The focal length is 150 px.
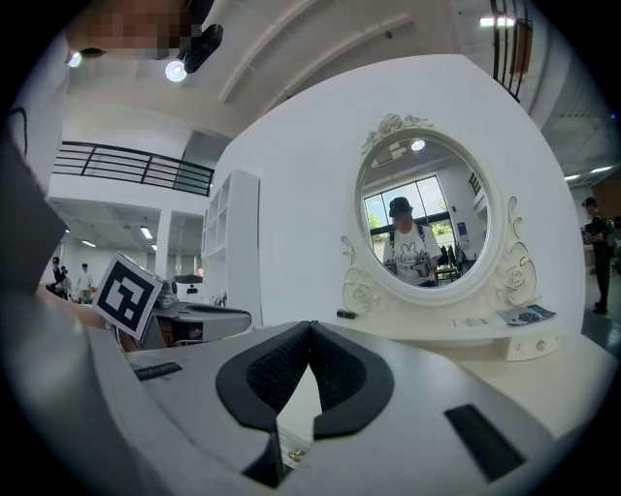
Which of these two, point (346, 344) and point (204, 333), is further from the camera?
point (204, 333)

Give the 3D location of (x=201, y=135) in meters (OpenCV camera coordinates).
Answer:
(-3.355, -3.448, 3.233)

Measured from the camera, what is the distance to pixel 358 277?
51.6cm

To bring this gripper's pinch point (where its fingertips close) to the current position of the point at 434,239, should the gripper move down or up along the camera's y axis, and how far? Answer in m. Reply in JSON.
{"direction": "up", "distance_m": 0.075}

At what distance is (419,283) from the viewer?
1.280 feet

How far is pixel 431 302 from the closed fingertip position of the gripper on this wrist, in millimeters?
441

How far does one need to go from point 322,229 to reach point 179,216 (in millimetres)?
3701

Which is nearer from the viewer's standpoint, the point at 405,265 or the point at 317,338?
the point at 317,338

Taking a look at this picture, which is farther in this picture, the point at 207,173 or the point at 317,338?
the point at 207,173

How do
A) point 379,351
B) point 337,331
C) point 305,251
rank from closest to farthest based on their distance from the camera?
1. point 379,351
2. point 337,331
3. point 305,251

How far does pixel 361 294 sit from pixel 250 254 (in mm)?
828

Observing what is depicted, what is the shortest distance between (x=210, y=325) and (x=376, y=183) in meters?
0.625

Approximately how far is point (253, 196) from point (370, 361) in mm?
1261

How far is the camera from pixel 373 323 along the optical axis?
0.458m

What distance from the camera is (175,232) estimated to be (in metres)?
3.401

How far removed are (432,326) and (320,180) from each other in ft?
2.463

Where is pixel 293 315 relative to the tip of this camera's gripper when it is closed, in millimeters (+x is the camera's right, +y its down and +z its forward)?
(-86, 331, 663)

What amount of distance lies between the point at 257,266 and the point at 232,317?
0.942 metres

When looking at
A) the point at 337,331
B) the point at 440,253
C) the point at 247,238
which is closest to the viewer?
the point at 337,331

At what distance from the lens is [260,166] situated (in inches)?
47.53

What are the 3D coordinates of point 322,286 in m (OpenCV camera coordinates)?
(0.056, 0.181, 0.651)

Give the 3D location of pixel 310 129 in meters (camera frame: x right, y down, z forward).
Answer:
(0.005, -0.758, 0.797)

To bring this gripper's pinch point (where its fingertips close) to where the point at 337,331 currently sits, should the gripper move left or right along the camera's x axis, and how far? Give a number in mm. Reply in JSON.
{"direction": "right", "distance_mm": 26}

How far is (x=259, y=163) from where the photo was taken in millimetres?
1229

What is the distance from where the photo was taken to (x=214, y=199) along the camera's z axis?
137.1 centimetres

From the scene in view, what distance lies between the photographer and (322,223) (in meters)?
0.677

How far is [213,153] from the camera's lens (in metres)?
3.783
